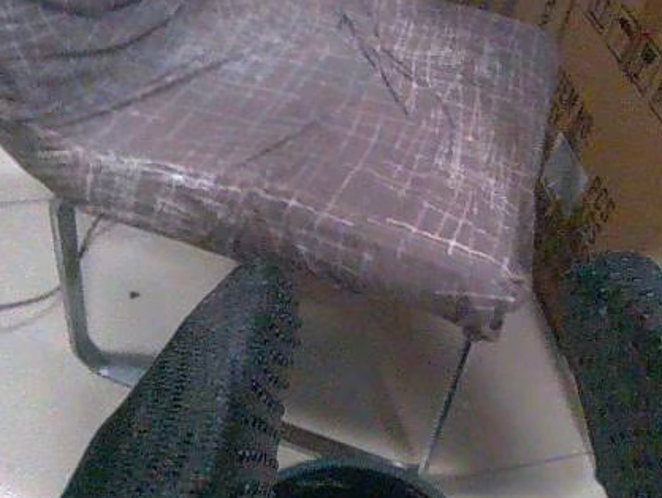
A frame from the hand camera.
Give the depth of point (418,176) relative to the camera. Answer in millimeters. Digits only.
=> 544
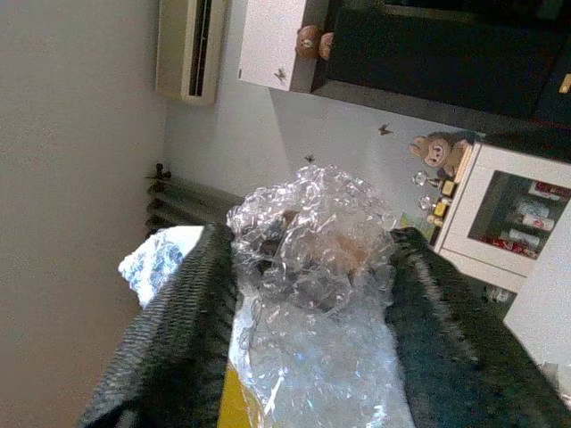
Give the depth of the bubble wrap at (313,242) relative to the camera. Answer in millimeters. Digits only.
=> 88
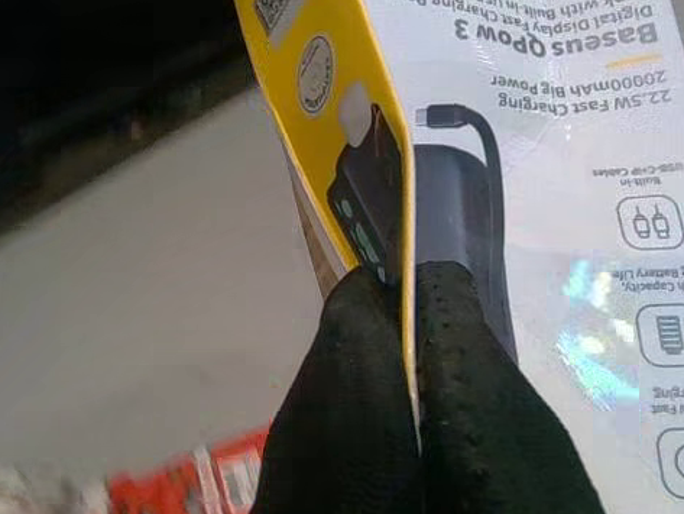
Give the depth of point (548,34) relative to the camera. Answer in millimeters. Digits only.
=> 139
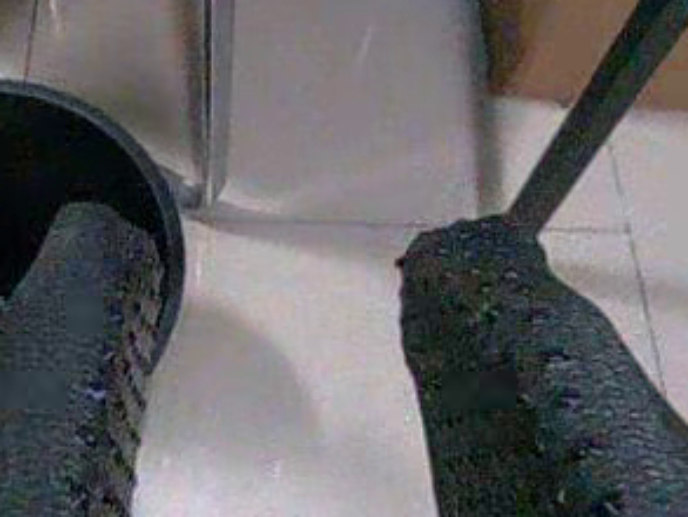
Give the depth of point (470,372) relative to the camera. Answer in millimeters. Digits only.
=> 84
